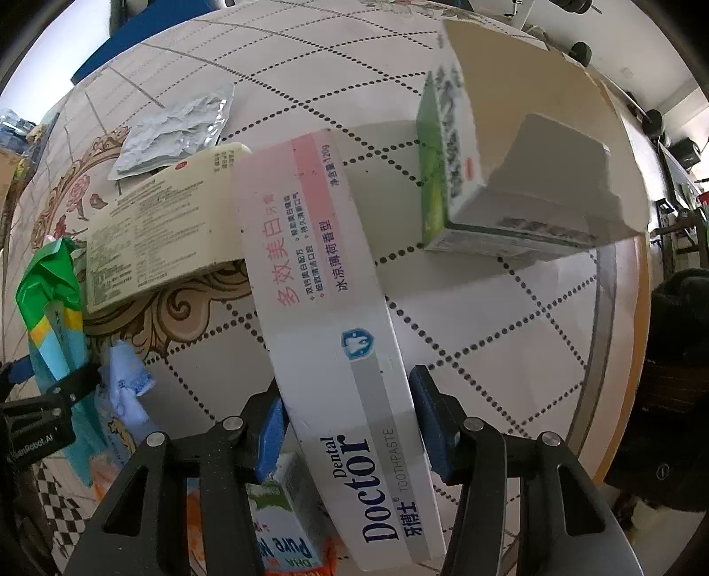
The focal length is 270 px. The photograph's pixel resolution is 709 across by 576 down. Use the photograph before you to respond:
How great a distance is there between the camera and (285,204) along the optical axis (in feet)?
0.327

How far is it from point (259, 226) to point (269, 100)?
0.173m

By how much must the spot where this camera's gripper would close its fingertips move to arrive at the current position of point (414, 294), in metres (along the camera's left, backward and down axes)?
(-0.038, -0.042, -0.040)

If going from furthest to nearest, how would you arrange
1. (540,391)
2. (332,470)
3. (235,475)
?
(540,391), (332,470), (235,475)

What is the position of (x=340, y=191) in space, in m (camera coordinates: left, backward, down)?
(0.004, -0.099, -0.041)

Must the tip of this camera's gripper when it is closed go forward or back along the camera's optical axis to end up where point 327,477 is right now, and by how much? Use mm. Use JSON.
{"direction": "back", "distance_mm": 36}

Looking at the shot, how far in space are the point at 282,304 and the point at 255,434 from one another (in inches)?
1.83

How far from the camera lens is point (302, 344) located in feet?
0.314

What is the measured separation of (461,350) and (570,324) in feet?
0.334

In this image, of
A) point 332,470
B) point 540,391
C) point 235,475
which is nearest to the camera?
point 235,475

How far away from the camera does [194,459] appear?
6.2cm

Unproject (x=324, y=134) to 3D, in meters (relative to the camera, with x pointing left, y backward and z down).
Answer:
(0.012, -0.101, -0.070)

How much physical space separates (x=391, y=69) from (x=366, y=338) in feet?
0.823

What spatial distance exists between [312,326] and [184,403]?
0.464 feet

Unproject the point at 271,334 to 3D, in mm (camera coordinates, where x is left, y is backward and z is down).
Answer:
(30, -97, 12)

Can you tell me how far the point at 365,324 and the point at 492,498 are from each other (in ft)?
0.224

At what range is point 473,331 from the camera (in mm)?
168

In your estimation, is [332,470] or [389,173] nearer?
[332,470]

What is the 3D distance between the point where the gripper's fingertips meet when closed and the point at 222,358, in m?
0.093

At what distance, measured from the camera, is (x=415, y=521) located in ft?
0.292

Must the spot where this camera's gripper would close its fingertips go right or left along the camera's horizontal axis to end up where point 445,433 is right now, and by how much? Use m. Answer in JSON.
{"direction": "right", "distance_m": 0.027}

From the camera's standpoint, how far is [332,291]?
96 millimetres

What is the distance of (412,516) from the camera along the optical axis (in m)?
0.089

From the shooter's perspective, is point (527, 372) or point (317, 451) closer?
point (317, 451)

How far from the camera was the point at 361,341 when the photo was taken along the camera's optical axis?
0.311 feet

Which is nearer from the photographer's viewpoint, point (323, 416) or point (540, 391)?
point (323, 416)

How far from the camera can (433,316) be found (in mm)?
170
